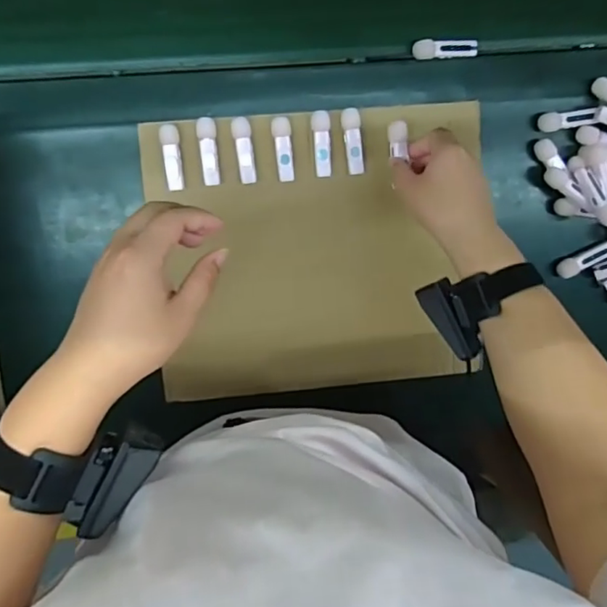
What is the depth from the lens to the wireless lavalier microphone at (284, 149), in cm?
55.8
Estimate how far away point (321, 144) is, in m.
0.554
